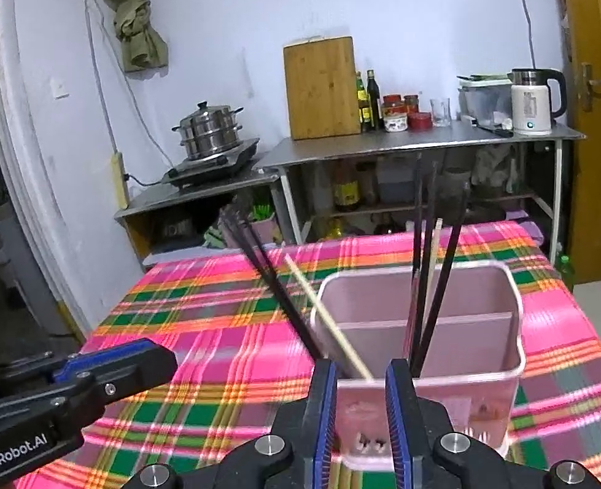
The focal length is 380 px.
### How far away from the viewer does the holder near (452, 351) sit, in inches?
10.2 in

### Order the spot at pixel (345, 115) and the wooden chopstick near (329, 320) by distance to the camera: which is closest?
the wooden chopstick near (329, 320)

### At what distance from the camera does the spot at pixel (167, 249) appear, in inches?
64.1 in

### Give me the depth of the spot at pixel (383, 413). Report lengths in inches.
9.7 in

